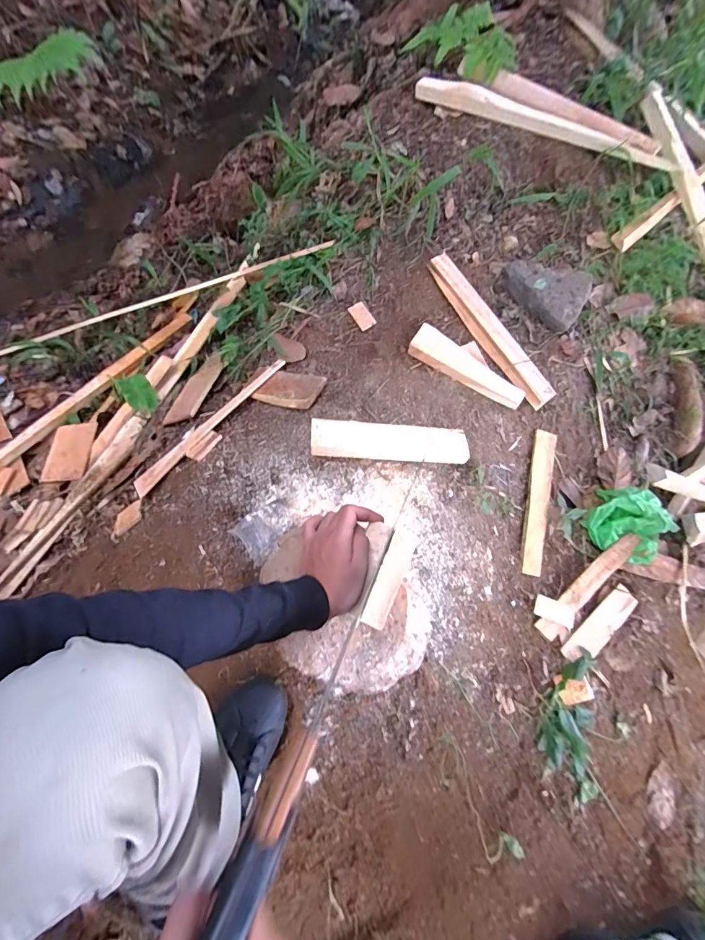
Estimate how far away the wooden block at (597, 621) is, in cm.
77.4
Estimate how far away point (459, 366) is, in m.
0.810
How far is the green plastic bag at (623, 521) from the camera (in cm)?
83.5
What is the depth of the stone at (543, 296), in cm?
86.9
